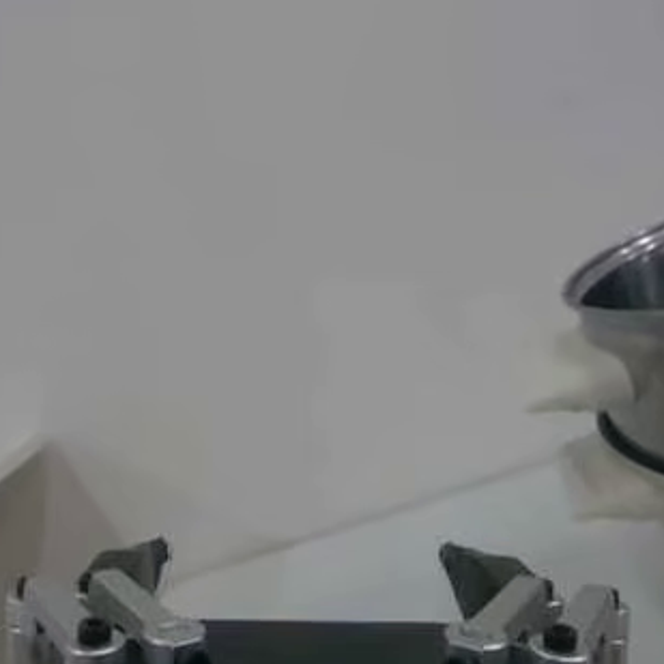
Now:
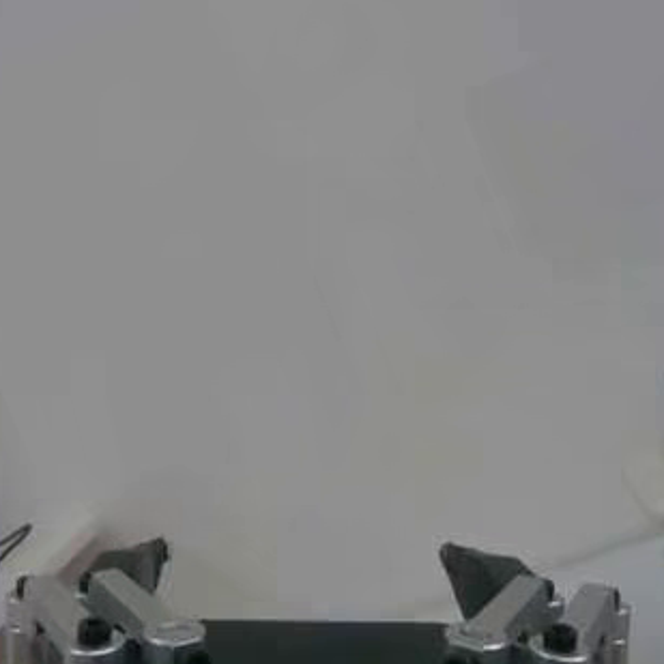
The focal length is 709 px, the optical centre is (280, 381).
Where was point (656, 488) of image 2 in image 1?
[533, 382]
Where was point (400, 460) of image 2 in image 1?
[334, 381]
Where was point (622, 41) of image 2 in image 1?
out of view
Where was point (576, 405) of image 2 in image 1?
[503, 328]
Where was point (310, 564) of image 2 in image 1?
[246, 481]
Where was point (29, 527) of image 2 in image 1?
out of view
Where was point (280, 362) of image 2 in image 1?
[217, 283]
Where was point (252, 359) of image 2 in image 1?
[190, 280]
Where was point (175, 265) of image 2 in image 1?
[112, 184]
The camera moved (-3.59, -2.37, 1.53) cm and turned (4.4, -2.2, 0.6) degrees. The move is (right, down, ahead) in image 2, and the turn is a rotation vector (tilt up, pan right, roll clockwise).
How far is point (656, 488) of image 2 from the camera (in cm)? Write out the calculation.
Same point in image 1: (533, 382)
Lens distortion: small
With the camera's turn undone = (533, 382) rotated by (-4.4, 2.2, -0.6) degrees = (565, 434)
Parallax in x = 565 - 656 = -91 px
Pixels from centre = 565 - 280 = 285 px
Depth = (focal length × move right - pixels from centre × move ahead) / parallax = (709 × (-3.59) - 285 × 1.53) / (-91) = (-2545.31 - 436.05) / (-91) = -2981.36 / (-91) = 32.8 cm
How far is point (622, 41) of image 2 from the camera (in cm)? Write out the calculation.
Same point in image 1: out of view, so can't triangulate
Estimated depth ≈ 59.3 cm
